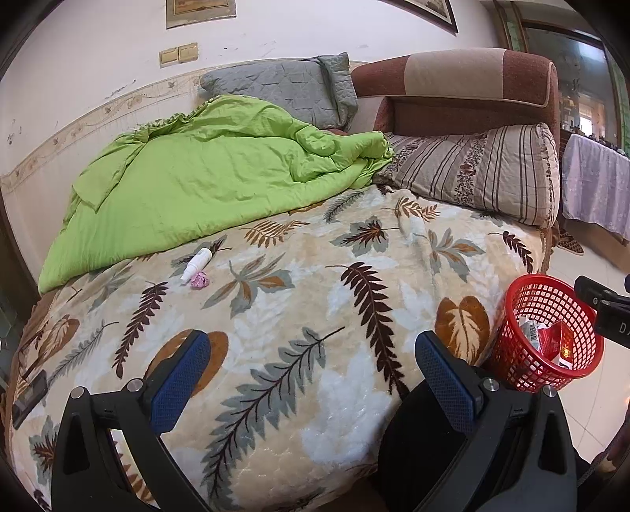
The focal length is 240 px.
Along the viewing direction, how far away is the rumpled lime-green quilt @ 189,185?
61.6 cm
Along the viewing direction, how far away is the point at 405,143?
78.5 cm
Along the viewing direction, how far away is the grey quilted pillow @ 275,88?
77.8 cm
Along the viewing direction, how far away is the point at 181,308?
35.4 cm
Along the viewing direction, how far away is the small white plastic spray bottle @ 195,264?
43.2 cm
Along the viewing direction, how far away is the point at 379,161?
74.3 cm
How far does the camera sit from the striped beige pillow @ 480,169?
50.8 cm
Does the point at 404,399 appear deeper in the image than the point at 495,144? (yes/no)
no
